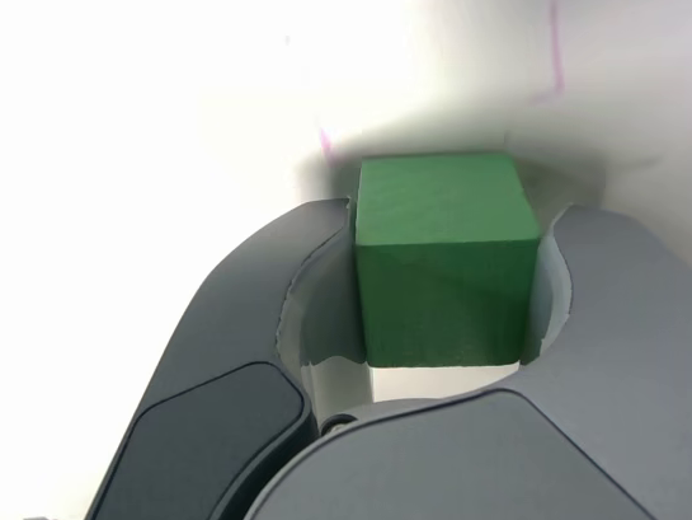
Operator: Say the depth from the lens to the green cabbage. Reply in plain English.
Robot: This photo doesn't show any green cabbage.
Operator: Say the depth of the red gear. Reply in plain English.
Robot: This photo doesn't show any red gear.
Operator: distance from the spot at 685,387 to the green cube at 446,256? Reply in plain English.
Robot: The direct distance between the spot at 685,387 and the green cube at 446,256 works out to 5 centimetres.
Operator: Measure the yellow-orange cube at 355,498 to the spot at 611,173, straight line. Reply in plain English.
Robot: I can't spot any yellow-orange cube.
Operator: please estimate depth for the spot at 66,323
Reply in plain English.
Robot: From where the picture was taken, the spot at 66,323 is about 20 centimetres away.
